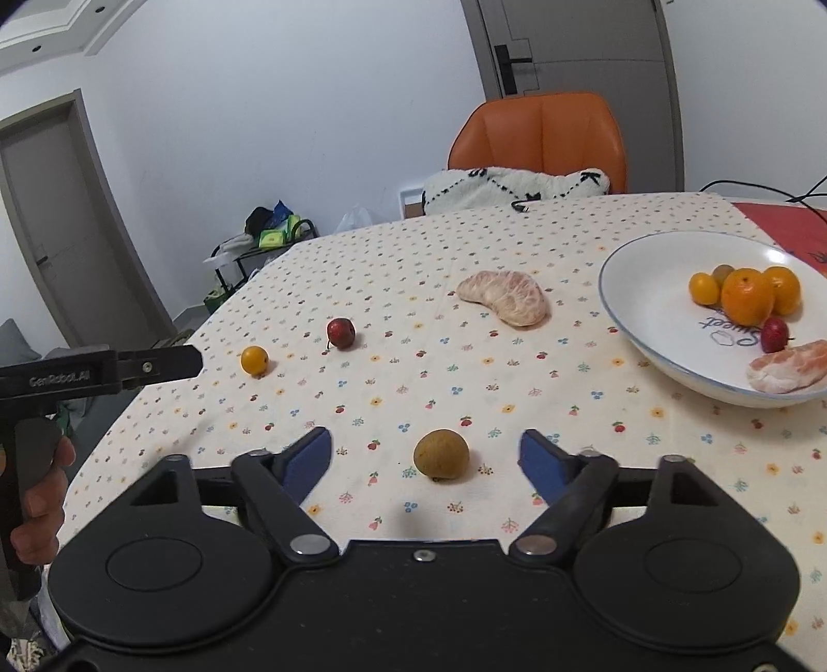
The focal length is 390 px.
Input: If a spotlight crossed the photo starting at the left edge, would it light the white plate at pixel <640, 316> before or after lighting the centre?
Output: After.
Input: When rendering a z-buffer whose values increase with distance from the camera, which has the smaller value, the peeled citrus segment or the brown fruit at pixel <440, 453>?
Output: The brown fruit.
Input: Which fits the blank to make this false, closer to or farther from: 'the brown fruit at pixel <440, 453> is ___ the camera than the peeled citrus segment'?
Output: Farther from.
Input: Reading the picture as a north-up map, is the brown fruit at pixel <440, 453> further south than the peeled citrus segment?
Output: Yes.
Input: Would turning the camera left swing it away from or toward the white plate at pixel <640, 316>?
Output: Away from.
